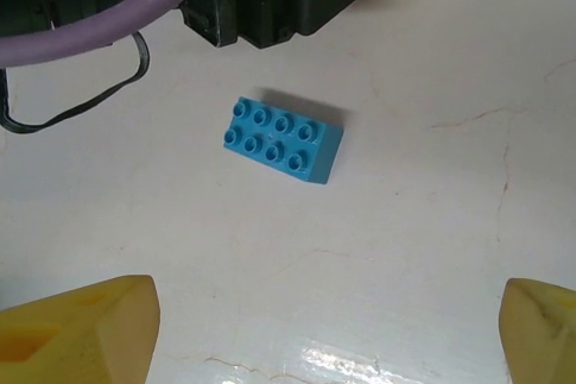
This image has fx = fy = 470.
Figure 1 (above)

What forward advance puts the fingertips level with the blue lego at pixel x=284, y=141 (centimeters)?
It's 15.3 cm.

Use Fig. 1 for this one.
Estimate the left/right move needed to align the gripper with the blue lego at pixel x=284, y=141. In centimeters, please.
Should be 2.4 cm left.

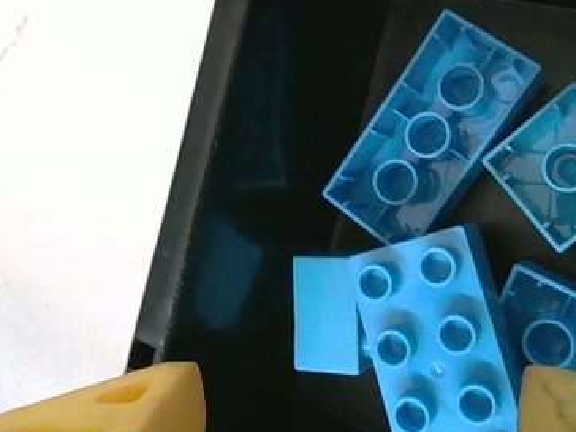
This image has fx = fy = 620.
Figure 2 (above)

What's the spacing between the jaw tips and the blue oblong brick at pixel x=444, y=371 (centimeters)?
Looks like 6.2 cm.

